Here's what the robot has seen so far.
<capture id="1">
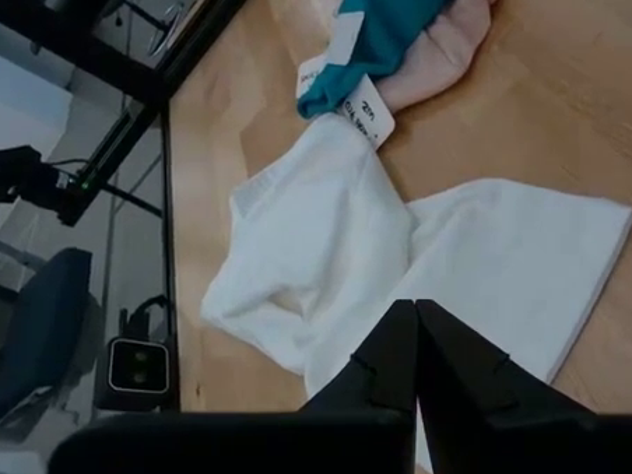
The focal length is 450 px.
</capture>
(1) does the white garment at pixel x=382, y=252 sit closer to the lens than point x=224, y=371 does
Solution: Yes
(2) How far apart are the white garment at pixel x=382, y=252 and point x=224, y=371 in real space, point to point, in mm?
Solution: 169 millimetres
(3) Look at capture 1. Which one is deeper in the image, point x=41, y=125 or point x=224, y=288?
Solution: Point x=41, y=125
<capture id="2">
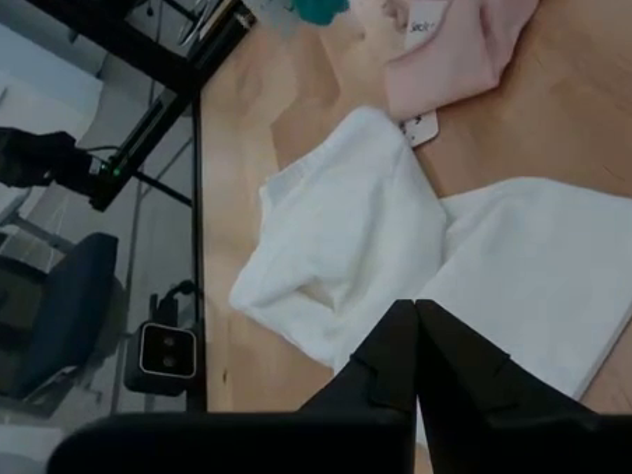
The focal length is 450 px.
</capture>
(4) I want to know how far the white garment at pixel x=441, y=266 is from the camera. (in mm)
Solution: 230 millimetres
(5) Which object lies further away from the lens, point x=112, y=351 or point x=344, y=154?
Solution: Point x=112, y=351
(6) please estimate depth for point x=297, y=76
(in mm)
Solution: 463 millimetres
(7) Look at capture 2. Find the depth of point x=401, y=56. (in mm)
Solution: 313 millimetres
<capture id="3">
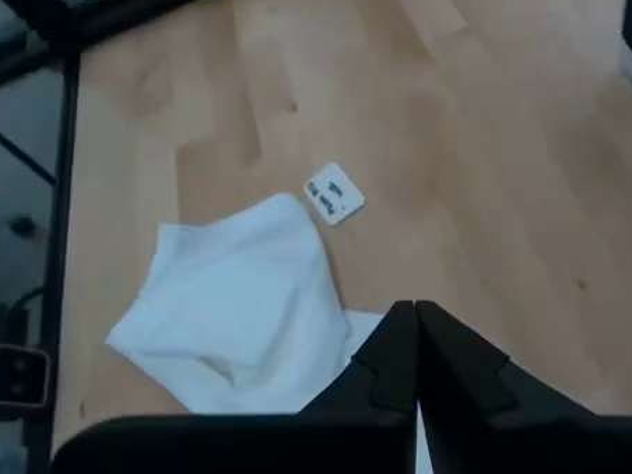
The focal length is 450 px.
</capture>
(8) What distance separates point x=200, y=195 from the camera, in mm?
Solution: 428 millimetres
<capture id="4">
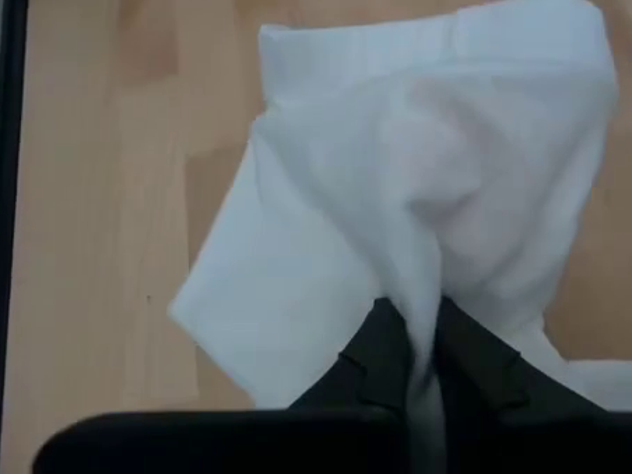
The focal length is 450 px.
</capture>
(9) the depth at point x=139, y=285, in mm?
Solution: 269 millimetres
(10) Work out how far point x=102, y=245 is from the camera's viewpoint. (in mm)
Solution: 285 millimetres
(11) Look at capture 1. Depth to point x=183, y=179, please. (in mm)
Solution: 531 millimetres
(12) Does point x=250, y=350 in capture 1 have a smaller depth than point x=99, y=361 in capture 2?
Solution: Yes
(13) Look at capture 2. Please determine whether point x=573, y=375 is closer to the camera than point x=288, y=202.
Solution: Yes
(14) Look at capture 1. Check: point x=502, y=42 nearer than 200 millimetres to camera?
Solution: No
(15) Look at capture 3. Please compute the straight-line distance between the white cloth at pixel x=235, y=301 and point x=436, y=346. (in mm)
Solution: 261 millimetres
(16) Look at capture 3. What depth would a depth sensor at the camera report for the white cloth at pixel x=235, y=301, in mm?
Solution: 325 millimetres
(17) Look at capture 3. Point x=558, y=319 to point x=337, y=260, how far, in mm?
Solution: 160 millimetres
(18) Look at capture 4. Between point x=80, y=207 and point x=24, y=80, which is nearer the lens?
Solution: Point x=80, y=207
